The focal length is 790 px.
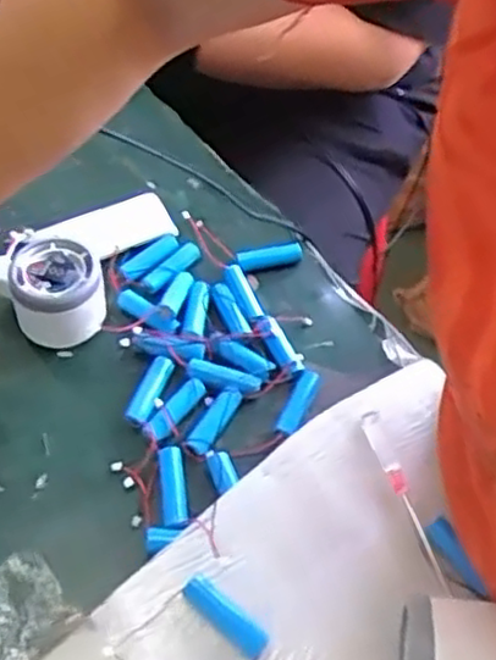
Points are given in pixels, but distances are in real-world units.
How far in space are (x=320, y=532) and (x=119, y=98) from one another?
263 millimetres

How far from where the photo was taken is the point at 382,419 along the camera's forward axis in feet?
1.636

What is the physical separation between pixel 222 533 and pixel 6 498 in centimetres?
13.2

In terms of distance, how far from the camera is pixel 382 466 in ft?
1.580

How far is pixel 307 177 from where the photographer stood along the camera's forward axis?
2.787ft

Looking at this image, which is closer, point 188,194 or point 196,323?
point 196,323

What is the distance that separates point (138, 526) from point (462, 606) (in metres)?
0.183

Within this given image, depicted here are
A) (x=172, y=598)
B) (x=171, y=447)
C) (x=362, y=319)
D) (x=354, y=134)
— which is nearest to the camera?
(x=172, y=598)

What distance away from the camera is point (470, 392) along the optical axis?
27.1 centimetres

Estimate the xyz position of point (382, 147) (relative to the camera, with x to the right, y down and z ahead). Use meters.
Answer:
(0.159, -0.216, 0.907)

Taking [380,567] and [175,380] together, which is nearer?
[380,567]

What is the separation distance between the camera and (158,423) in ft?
1.611

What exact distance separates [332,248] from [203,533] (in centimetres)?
45.3

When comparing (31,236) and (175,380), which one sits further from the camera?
(31,236)

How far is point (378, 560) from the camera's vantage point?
0.457 m

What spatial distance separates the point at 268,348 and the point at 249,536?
0.434 ft

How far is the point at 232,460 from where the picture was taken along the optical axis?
0.490m

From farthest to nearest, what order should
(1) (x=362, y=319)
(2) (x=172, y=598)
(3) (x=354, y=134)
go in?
(3) (x=354, y=134)
(1) (x=362, y=319)
(2) (x=172, y=598)

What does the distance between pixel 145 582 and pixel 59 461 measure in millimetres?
102

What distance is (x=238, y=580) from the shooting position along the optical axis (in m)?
0.431

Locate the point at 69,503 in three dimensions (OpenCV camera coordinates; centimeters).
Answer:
(-10.4, 10.0, 47.6)

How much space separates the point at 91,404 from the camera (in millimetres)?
515

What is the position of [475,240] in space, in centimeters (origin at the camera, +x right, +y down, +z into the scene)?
(7.3, -2.9, 24.9)
